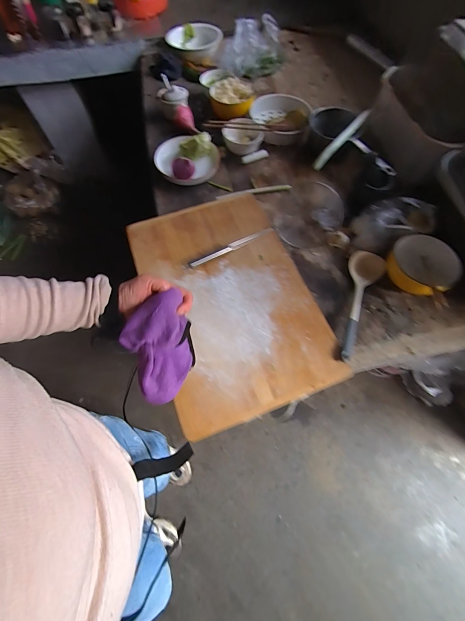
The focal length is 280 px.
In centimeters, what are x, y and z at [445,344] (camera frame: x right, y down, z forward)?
(50.9, 8.1, 68.7)

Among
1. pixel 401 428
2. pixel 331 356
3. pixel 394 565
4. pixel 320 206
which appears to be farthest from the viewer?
pixel 401 428

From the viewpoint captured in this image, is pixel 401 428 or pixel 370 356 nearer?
pixel 370 356

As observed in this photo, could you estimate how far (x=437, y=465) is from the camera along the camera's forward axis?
3.837 ft

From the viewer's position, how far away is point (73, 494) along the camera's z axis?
0.647ft

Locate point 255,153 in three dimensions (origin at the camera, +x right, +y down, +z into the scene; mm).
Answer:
(75, -526, 919)

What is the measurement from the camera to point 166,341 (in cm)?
40.5

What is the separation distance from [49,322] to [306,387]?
49.1cm

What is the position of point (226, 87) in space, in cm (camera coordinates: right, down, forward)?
(-2.3, -79.7, 97.2)

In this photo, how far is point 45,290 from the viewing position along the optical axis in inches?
15.13

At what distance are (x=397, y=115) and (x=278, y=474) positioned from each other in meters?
1.327

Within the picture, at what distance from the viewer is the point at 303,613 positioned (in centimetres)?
99.0

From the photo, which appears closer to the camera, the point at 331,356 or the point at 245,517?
the point at 331,356

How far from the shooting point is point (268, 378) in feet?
2.001

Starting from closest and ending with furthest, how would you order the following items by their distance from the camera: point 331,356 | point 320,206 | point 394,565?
point 331,356
point 320,206
point 394,565

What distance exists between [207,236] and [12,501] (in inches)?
27.32

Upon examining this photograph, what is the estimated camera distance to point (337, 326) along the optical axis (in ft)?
2.268

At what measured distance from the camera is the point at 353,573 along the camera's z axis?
1.028 m

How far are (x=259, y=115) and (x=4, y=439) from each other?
1.181 meters

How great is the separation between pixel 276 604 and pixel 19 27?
106.07 inches

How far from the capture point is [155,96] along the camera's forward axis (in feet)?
3.639

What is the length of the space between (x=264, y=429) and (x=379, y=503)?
19.53 inches

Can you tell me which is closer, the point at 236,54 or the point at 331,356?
the point at 331,356
